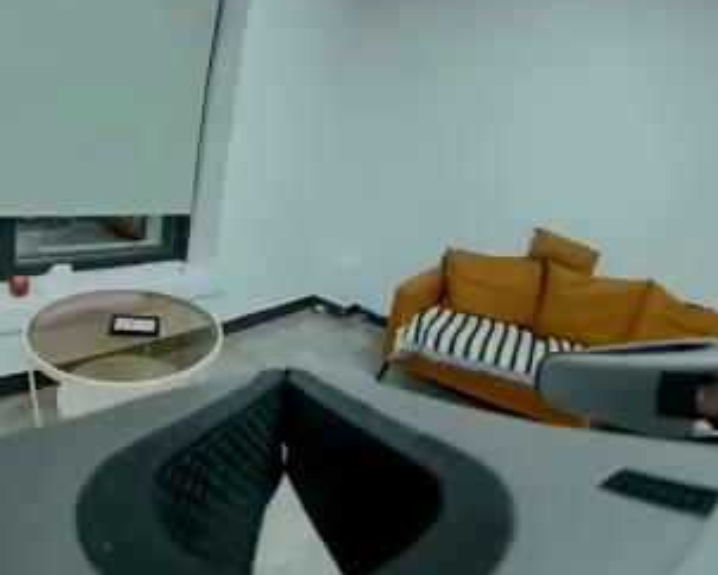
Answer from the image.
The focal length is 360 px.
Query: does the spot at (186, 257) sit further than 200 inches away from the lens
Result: No.
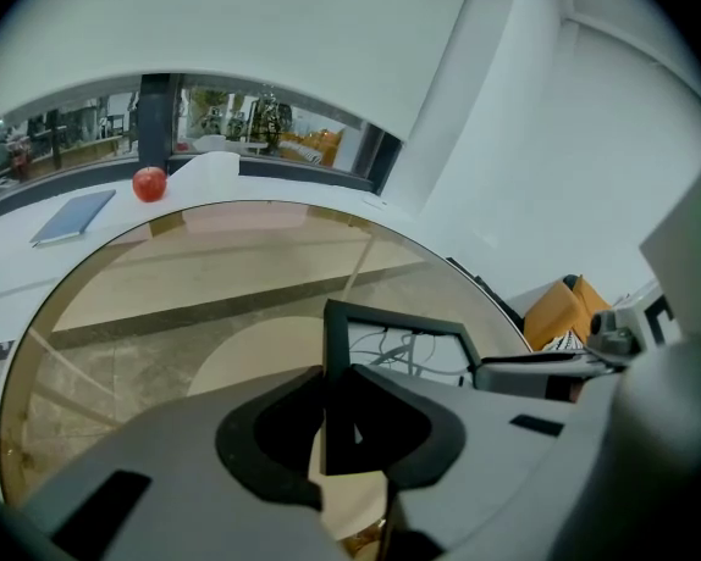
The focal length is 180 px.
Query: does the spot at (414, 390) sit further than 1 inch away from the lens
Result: Yes.
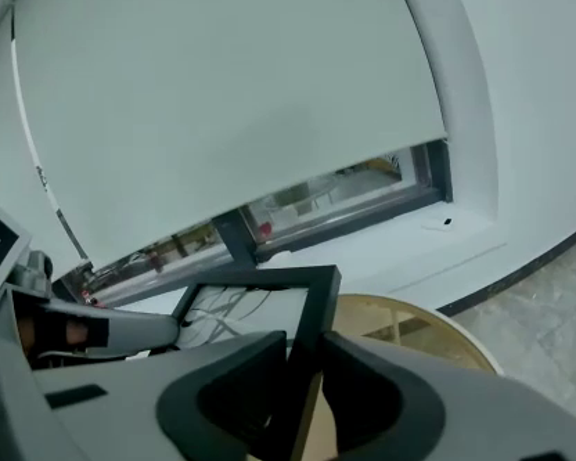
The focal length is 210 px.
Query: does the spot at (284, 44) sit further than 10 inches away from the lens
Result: Yes.
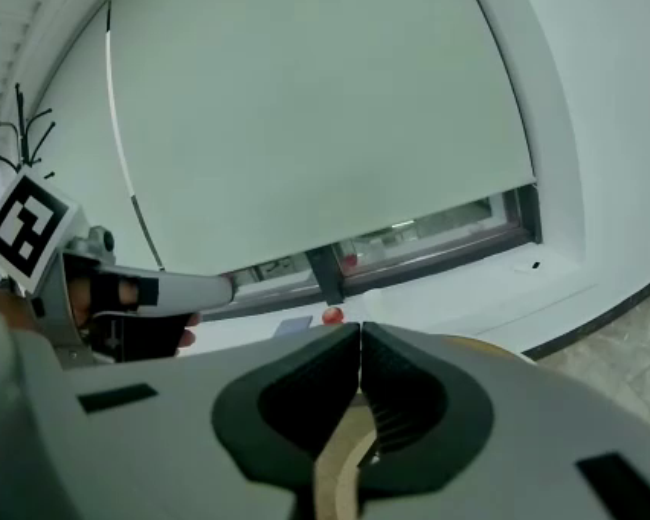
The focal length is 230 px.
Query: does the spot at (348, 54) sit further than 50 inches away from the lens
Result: No.
